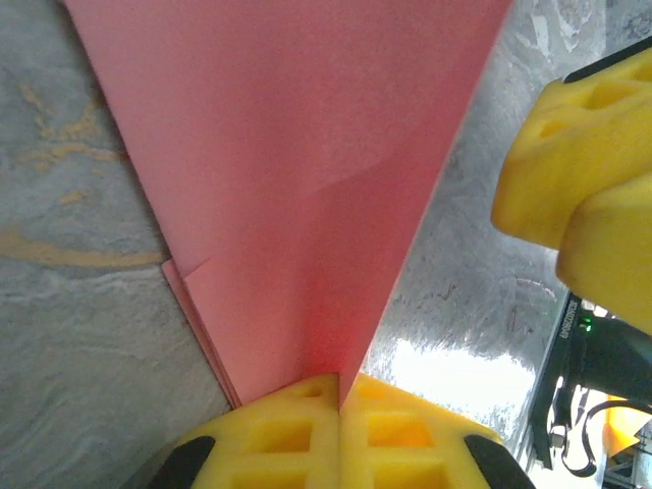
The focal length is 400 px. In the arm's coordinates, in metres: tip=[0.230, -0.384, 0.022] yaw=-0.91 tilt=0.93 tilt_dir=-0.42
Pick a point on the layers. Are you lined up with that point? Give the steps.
Layers: at (306, 153)
Going straight down, the gripper lands at: (314, 387)
Offset right in the picture ≈ -0.004 m
Offset up in the picture ≈ 0.056 m
Picture right, in the arm's axes = (cos(yaw), sin(yaw)) = (cos(-0.91), sin(-0.91)) = (0.614, -0.790)
Picture up, in the arm's axes = (-sin(yaw), cos(yaw)) = (0.790, 0.614)
Move = offset right × picture right + offset up × picture up = -0.004 × (0.614, -0.790) + 0.056 × (0.790, 0.614) = (0.042, 0.038) m
New position = tip + move = (0.230, -0.384) + (0.042, 0.038) = (0.272, -0.346) m
Distance to move = √(0.042² + 0.038²) = 0.057 m
Lined up (within 0.02 m)? 0.057 ≥ 0.02, so no
